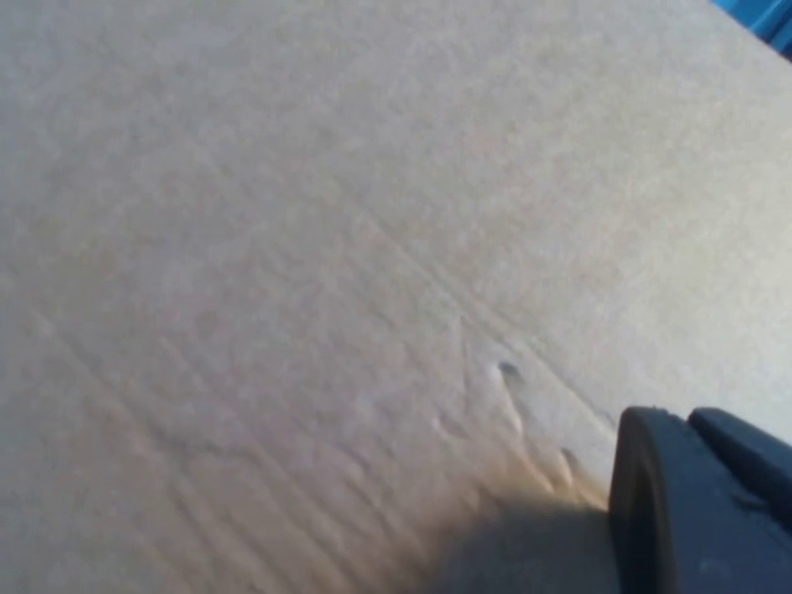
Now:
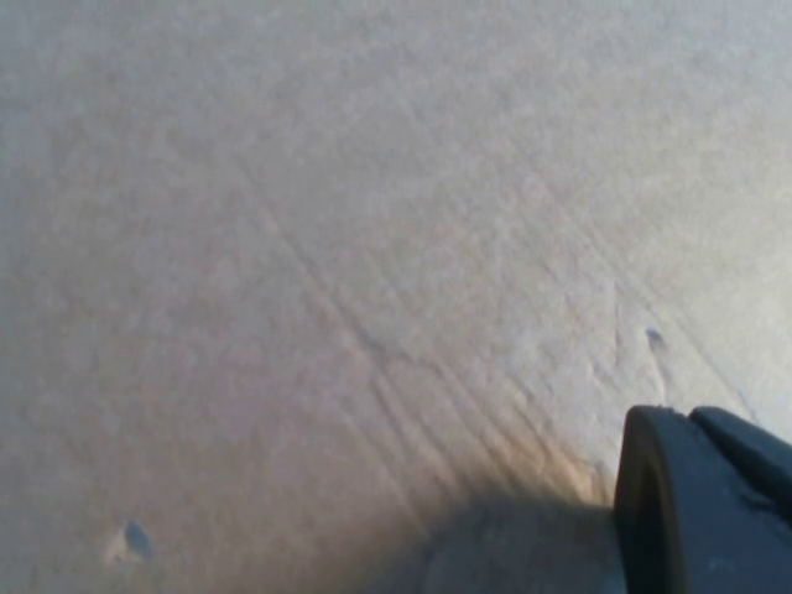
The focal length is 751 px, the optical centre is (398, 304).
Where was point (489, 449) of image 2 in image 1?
[317, 539]
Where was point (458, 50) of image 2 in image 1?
[269, 90]
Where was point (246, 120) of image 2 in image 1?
[15, 210]
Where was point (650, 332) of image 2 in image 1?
[503, 365]
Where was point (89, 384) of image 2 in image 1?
out of view
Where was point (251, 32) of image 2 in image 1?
[22, 111]
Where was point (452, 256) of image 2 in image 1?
[268, 322]
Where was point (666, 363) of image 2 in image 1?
[523, 398]
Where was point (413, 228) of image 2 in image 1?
[221, 298]
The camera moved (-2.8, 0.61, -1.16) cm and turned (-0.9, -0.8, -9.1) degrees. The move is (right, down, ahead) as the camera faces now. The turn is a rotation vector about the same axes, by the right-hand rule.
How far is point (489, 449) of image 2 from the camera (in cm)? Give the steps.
In image 1: (317, 539)
Lens distortion: small
Without the rotation = (317, 539) rotated by (0.9, 0.8, 9.1) degrees = (293, 511)
Disparity in x = 293 - 489 = -196 px
Pixels from centre = 293 - 398 = -105 px
Depth = (focal length * move right - pixels from centre * move ahead) / disparity = (751 * (-2.8) - (-105) * (-1.16)) / (-196) = (-2102.8 - 121.8) / (-196) = -2224.6 / (-196) = 11.3 cm
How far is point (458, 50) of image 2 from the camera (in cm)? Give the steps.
In image 1: (269, 90)
Lens distortion: small
Without the rotation = (269, 90) rotated by (0.9, 0.8, 9.1) degrees = (316, 61)
Disparity in x = 316 - 458 = -142 px
Pixels from centre = 316 - 398 = -82 px
Depth = (focal length * move right - pixels from centre * move ahead) / disparity = (751 * (-2.8) - (-82) * (-1.16)) / (-142) = (-2102.8 - 95.12) / (-142) = -2197.92 / (-142) = 15.5 cm
